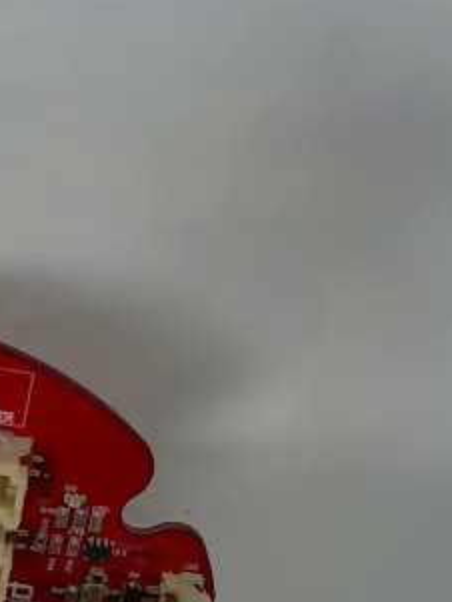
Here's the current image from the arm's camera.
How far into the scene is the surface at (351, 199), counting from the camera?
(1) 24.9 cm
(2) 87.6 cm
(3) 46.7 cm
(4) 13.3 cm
4
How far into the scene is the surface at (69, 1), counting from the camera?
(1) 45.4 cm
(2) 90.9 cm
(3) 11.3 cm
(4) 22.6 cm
3
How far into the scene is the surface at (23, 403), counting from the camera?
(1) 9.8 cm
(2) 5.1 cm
1
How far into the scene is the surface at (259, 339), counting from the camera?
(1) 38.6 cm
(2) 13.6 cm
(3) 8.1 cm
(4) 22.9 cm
2
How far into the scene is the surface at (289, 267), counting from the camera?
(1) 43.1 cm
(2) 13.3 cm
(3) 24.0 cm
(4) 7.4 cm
2
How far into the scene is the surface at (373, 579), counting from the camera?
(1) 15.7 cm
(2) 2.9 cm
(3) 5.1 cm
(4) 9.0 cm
1
